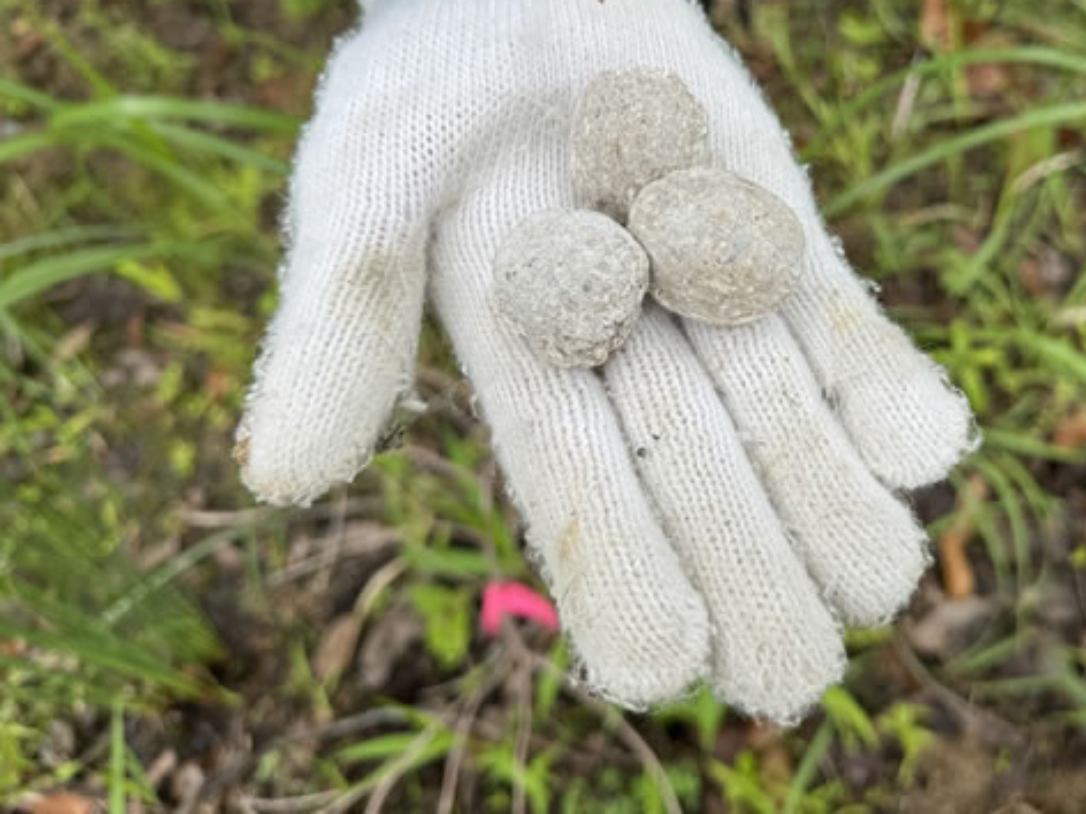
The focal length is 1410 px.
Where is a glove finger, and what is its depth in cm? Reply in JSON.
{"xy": [571, 486], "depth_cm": 28.3}
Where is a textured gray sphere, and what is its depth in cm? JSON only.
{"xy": [719, 244], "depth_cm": 28.5}
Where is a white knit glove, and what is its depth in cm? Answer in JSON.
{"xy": [682, 410], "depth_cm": 29.4}
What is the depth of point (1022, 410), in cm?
36.9
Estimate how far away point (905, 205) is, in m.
0.403
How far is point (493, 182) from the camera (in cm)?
31.5
